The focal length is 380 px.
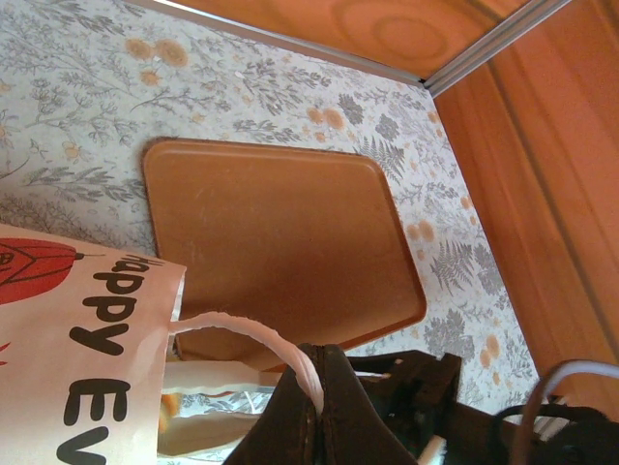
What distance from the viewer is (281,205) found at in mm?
481

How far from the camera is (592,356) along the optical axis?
0.701 m

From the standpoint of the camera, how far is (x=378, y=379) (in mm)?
255

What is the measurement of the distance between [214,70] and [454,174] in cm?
53.3

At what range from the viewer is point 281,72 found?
0.576m

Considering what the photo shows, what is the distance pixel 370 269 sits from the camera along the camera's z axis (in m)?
0.540

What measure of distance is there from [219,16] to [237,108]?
16.6 centimetres

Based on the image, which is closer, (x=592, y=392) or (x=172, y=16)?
(x=172, y=16)

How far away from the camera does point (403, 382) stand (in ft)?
0.809

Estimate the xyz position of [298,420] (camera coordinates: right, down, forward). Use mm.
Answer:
(-2, 30, 59)

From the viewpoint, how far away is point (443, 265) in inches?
25.94

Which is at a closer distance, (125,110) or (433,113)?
(125,110)

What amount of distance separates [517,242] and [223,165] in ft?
2.102

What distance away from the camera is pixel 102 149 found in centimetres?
37.4

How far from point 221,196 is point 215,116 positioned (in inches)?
4.39

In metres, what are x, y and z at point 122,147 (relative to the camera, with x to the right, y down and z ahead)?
(-0.194, -0.086, 0.387)

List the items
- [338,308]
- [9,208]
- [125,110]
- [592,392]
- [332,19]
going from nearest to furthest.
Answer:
[9,208]
[125,110]
[338,308]
[332,19]
[592,392]

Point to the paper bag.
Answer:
[77,379]
